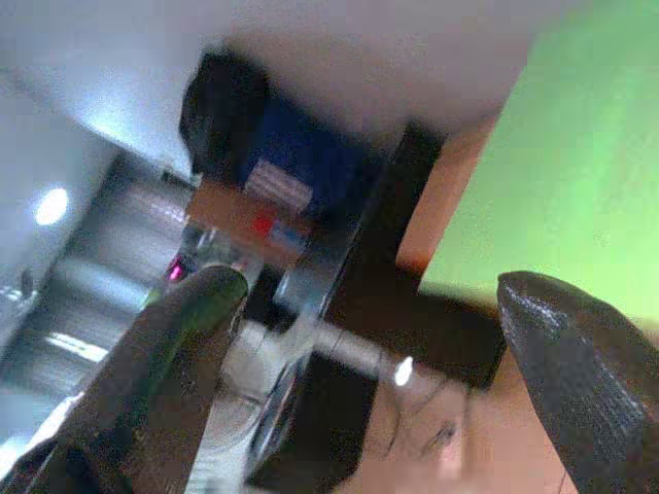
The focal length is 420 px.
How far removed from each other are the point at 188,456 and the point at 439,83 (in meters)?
0.85

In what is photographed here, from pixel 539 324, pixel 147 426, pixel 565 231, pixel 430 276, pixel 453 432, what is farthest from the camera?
pixel 453 432

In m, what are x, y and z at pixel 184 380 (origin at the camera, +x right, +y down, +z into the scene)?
(-0.026, 0.023, 0.073)

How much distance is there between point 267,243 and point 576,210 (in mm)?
904

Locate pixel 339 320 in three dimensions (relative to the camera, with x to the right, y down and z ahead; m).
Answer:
(0.011, 0.152, 0.898)

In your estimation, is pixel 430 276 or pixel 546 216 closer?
pixel 546 216

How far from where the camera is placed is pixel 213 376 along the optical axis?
8.4 cm

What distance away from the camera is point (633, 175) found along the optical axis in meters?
0.39

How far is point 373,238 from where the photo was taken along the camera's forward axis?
0.93 m

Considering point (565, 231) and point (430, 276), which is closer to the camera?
point (565, 231)

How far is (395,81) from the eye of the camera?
857 millimetres

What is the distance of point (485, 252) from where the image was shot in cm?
53.3

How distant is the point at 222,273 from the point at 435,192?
87.9cm

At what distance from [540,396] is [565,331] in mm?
18

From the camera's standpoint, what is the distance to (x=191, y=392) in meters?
0.07

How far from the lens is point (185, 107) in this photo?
110.4 cm

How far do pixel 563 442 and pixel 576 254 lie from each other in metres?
0.38

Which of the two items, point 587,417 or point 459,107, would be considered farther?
point 459,107

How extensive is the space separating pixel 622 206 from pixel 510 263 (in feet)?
0.42

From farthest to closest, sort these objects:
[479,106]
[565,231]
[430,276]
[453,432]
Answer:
[453,432], [479,106], [430,276], [565,231]

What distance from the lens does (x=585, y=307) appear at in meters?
0.07

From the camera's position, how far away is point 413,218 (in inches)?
37.36

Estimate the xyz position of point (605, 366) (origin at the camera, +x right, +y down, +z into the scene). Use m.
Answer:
(0.043, 0.018, 0.066)
